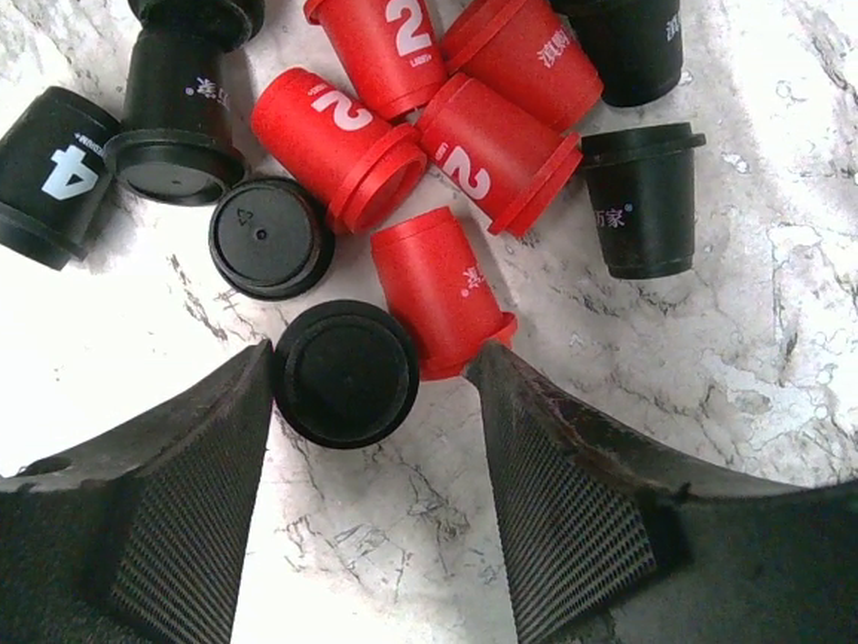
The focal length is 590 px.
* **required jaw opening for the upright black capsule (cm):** 3.5
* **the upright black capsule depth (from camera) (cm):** 13.8
